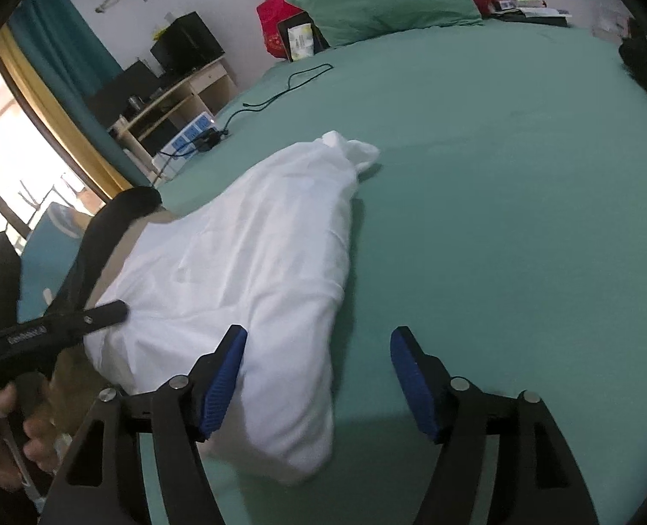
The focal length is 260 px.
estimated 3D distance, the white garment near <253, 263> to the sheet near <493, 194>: 15.8 cm
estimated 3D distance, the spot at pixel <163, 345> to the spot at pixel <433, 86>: 39.3 cm
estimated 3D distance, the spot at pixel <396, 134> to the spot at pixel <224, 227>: 18.6 cm
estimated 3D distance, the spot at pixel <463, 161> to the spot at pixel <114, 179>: 157.1 cm
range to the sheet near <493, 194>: 14.6 cm
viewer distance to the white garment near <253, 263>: 13.4 cm
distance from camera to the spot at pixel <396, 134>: 23.1 cm
